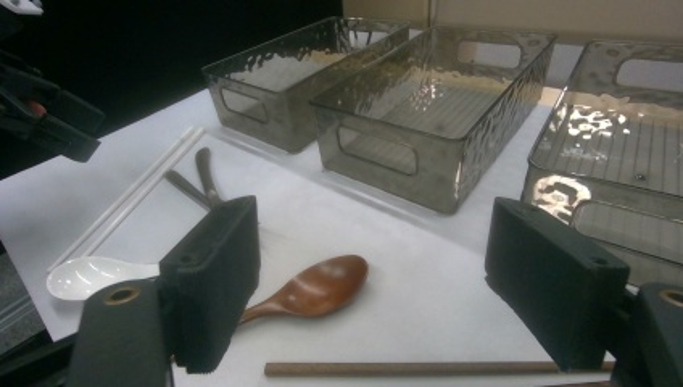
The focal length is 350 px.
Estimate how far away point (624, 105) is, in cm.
39.0
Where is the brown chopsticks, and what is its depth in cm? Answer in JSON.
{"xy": [403, 368], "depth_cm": 20.7}
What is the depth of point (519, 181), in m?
0.323
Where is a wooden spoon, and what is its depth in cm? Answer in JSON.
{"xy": [310, 291], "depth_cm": 23.9}
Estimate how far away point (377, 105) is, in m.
0.422
